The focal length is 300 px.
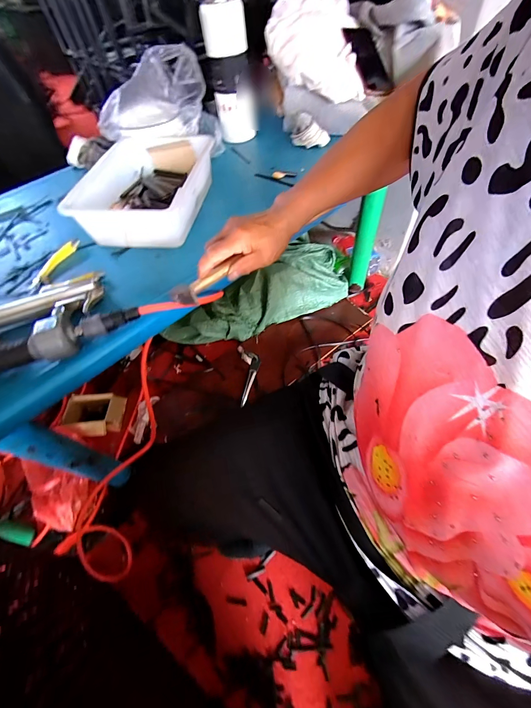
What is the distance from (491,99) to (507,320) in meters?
0.140

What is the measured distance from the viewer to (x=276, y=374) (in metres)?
0.920

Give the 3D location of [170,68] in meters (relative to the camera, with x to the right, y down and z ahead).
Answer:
(-0.208, -0.627, 0.664)

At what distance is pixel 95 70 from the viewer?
4.745ft

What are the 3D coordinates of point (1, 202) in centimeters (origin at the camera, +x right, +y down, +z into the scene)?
(-59.1, -34.0, 67.7)

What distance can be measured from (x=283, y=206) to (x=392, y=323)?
0.745ft

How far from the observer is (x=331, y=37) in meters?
0.645

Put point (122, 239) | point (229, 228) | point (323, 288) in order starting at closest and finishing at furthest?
1. point (229, 228)
2. point (122, 239)
3. point (323, 288)

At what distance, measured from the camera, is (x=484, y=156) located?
0.183 m

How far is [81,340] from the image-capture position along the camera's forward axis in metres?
0.402

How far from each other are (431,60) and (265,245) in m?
0.636

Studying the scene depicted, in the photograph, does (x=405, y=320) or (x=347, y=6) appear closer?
(x=405, y=320)

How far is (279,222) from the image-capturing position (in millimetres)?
361

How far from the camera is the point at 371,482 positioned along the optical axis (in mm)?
259

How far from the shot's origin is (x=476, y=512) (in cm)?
17.8

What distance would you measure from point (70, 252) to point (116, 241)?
0.292 ft

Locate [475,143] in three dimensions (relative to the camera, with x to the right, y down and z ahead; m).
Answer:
(0.134, -0.134, 0.193)

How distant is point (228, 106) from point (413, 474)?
2.717 feet

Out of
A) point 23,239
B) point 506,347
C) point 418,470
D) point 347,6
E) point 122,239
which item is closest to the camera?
point 506,347

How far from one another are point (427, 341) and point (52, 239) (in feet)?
2.211

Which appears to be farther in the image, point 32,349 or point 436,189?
point 32,349

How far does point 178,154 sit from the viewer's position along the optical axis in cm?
62.2

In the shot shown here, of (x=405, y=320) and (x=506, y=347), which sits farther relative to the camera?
(x=405, y=320)
